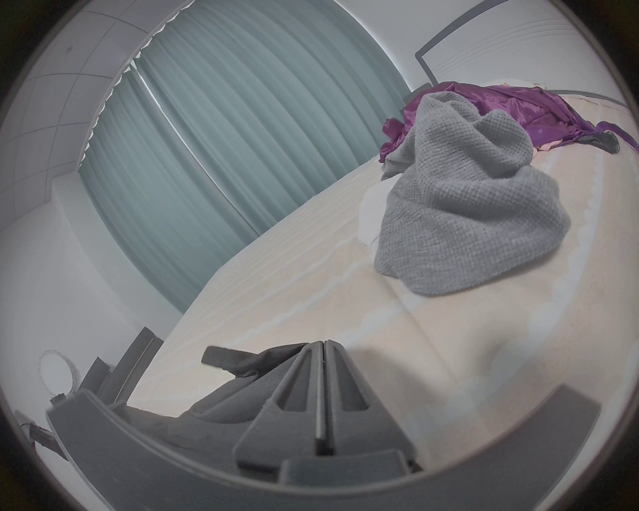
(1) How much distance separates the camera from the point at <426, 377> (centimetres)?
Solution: About 7.4 centimetres
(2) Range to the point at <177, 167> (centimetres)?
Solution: About 111.6 centimetres
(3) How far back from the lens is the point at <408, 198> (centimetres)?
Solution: About 13.2 centimetres
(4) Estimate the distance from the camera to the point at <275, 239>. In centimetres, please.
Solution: About 62.5 centimetres
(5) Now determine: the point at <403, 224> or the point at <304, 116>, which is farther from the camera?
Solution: The point at <304, 116>
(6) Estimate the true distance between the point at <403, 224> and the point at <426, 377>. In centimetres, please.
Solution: About 11.2 centimetres
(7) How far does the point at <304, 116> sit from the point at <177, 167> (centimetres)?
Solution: About 113.8 centimetres
